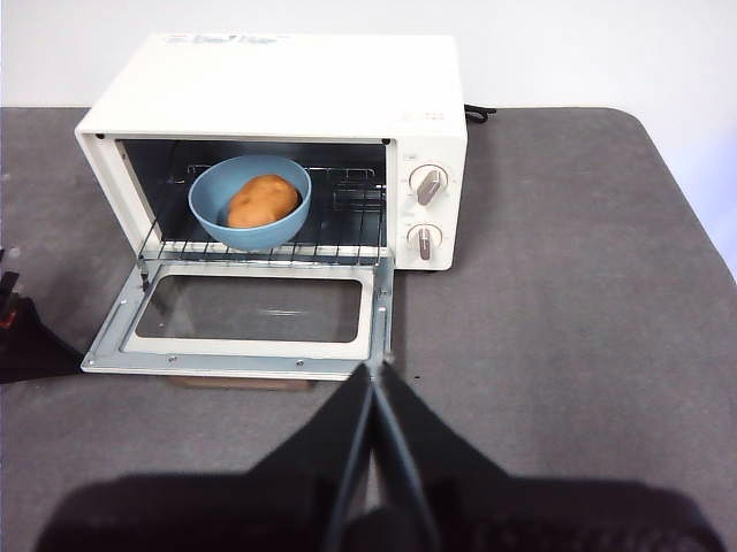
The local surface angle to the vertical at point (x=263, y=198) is 84°.
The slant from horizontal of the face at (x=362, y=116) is 1°.
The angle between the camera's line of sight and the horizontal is 48°.
